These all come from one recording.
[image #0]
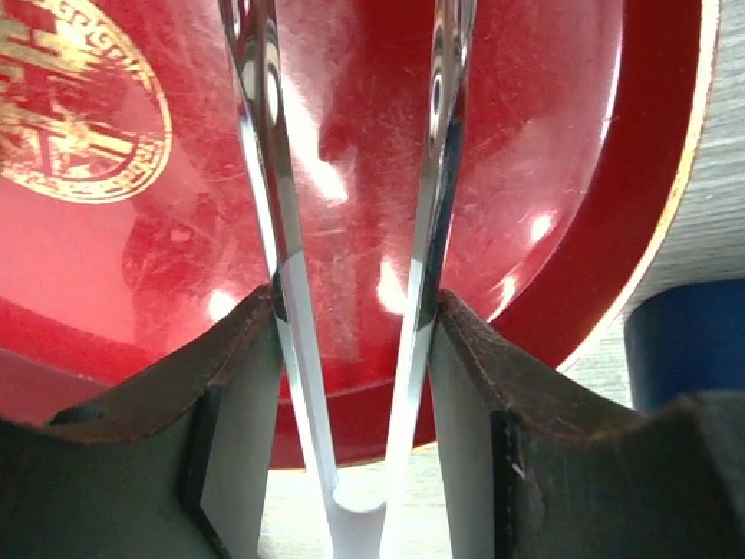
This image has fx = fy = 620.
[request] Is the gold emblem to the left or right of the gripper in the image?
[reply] left
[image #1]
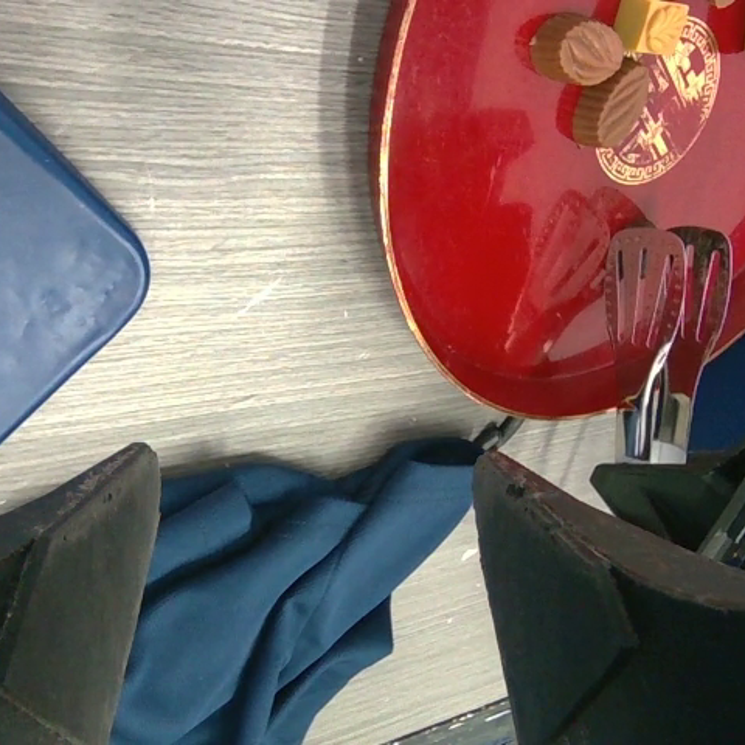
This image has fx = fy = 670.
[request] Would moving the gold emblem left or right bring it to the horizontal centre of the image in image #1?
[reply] left
